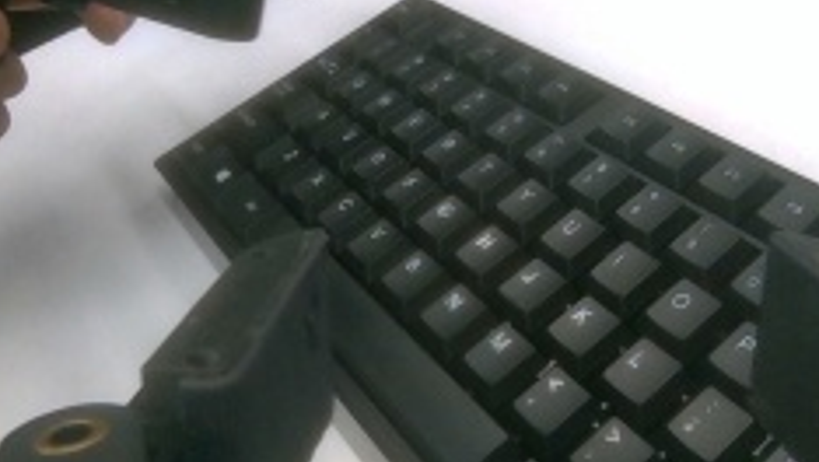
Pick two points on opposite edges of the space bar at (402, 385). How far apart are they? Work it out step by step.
Actual span ≈ 1.7 cm
Opposite edges: (380, 408), (429, 359)
Apparent span = sqrt((429 - 380)^2 + (408 - 359)^2) = 69 px
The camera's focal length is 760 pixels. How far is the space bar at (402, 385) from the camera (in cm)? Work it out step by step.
Distance = focal length * actual span / apparent span = 760 * 1.7 / 69 = 18.7 cm
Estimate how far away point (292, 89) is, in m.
0.28
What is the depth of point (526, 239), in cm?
20.4
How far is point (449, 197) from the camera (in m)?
0.22
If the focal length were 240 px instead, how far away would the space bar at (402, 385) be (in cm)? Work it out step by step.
Distance = focal length * actual span / apparent span = 240 * 1.7 / 69 = 5.9 cm
